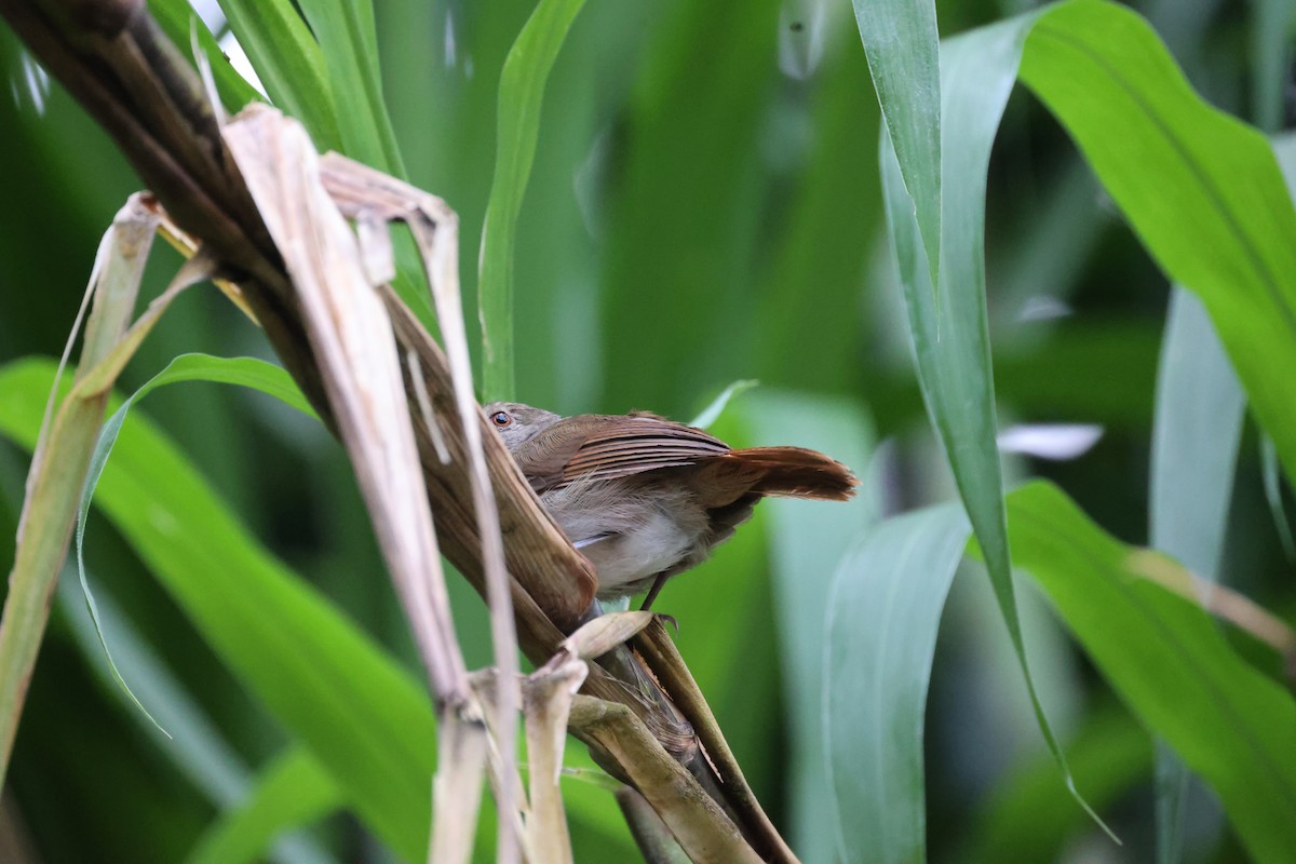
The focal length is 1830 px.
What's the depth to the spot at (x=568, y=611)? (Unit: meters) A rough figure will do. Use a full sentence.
The range from the camera to the spot at (x=568, y=611) is 0.52 meters.

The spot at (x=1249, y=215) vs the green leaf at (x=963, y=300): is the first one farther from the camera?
yes

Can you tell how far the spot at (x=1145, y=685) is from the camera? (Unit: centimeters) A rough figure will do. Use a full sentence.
The spot at (x=1145, y=685) sits 81 centimeters from the camera.

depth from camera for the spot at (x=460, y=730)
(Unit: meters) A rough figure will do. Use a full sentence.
The camera is separated from the spot at (x=460, y=730) by 0.41 meters.

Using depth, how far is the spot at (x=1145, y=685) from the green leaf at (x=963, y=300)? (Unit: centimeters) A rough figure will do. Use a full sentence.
The green leaf at (x=963, y=300) lies at a distance from the spot at (x=1145, y=685) of about 28 centimeters.

